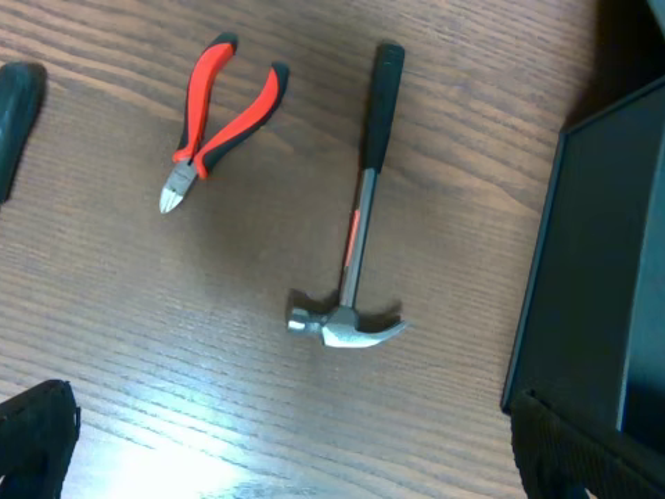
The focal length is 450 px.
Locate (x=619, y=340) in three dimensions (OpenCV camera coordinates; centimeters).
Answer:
(12.9, 4.1, 21.2)

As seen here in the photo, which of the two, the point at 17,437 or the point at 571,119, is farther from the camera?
the point at 571,119

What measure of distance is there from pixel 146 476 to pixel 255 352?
0.087m

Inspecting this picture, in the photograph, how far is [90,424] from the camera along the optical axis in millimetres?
231

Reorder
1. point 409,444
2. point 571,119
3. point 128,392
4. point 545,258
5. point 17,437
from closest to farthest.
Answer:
point 17,437
point 128,392
point 409,444
point 545,258
point 571,119

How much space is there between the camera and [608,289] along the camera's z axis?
22.8 cm

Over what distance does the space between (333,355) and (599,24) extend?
28.4 centimetres

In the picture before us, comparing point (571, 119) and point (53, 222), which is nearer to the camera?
point (53, 222)

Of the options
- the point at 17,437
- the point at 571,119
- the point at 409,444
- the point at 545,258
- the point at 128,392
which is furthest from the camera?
the point at 571,119

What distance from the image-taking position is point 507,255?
0.936 feet

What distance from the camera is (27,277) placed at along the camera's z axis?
0.232 meters

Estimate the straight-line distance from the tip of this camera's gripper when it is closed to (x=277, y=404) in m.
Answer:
0.166

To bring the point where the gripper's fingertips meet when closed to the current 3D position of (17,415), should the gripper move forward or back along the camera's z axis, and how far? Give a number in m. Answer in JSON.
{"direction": "back", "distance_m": 0.023}

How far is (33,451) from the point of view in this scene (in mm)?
77

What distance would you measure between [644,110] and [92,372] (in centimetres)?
31.8

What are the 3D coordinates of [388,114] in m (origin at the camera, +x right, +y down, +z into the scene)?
(0.033, -0.080, 0.270)

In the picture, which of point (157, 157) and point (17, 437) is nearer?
point (17, 437)

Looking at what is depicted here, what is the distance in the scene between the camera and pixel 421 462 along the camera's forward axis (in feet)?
0.859

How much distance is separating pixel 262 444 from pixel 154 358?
0.251ft

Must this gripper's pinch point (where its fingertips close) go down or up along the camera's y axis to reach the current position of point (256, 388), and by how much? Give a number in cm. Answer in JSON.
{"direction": "down", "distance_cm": 4.4}

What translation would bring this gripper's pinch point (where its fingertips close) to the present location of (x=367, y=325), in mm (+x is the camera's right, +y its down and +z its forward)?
(29, 10, 170)

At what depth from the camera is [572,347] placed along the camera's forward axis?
0.238m

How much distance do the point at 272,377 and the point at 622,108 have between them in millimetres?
241

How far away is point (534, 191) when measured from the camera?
29.3 cm

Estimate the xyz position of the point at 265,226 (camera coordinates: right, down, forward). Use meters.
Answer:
(-0.040, -0.013, 0.259)

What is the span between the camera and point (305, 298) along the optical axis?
0.851ft

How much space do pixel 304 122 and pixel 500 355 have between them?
0.600 ft
